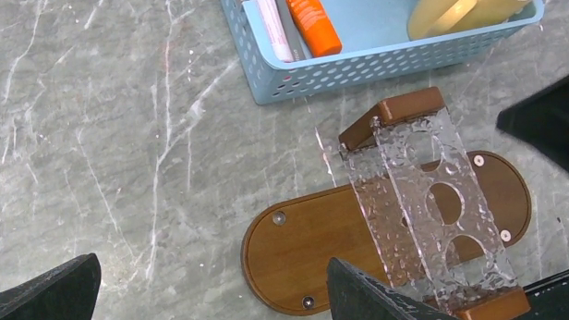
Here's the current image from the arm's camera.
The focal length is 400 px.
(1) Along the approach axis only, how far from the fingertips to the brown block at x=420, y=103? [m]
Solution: around 0.192 m
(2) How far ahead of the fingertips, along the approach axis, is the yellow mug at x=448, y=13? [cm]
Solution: around 28.2 cm
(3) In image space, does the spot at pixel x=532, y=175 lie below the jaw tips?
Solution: no
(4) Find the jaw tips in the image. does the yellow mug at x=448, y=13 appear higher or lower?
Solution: higher
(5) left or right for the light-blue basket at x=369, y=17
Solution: right
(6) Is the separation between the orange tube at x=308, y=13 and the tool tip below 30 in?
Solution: yes
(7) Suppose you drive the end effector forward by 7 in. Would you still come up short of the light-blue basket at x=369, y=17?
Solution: yes
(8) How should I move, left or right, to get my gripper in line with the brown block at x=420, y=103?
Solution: right
